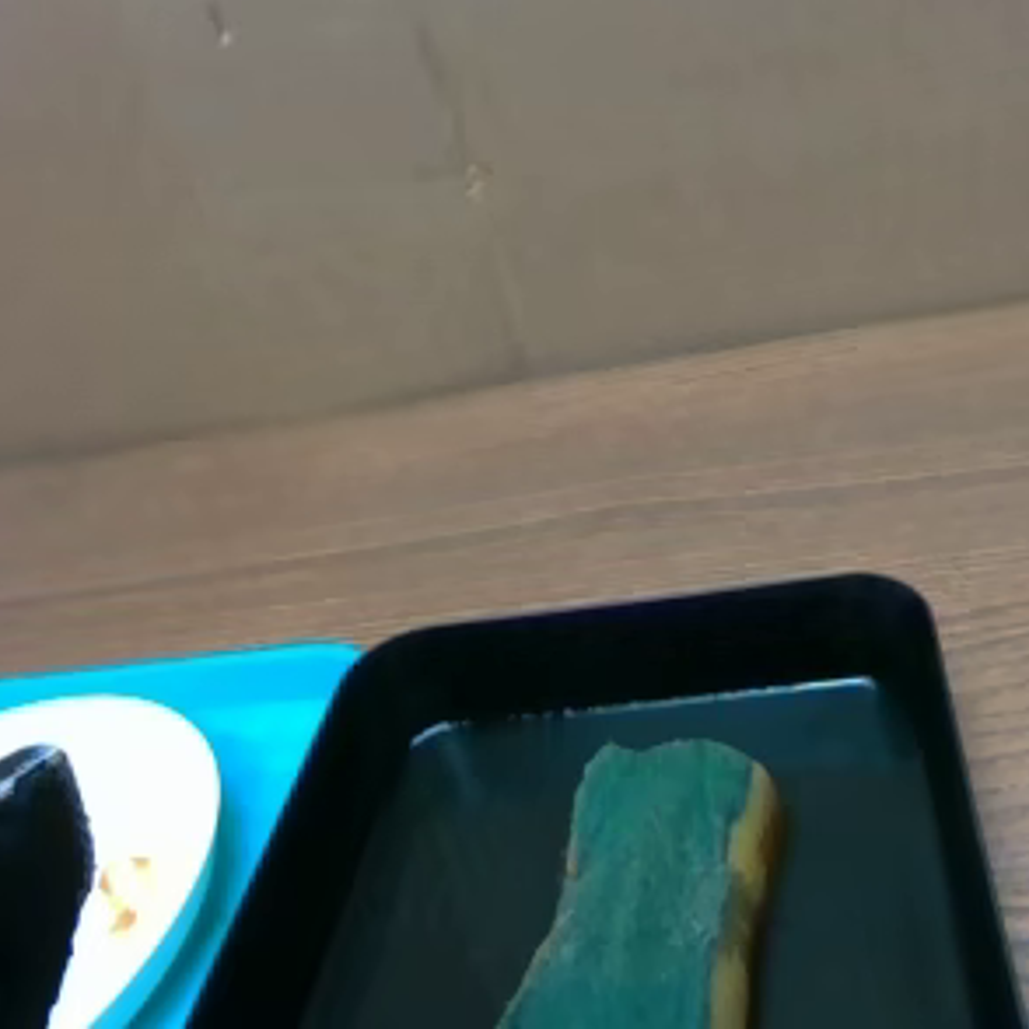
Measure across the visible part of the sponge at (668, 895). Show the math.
Actual size ~ 4.8 cm
Edge pixels: (567, 877), (757, 912)
Apparent size = sqrt((757 - 567)**2 + (912 - 877)**2) = 193 px
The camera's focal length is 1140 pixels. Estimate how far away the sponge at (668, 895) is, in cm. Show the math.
Depth = focal length * actual size / apparent size = 1140 * 4.8 / 193 = 28.4 cm
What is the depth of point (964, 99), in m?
0.559
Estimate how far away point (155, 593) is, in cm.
52.7
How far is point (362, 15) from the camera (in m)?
0.566
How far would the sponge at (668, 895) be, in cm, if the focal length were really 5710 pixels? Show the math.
Depth = focal length * actual size / apparent size = 5710 * 4.8 / 193 = 142.0 cm
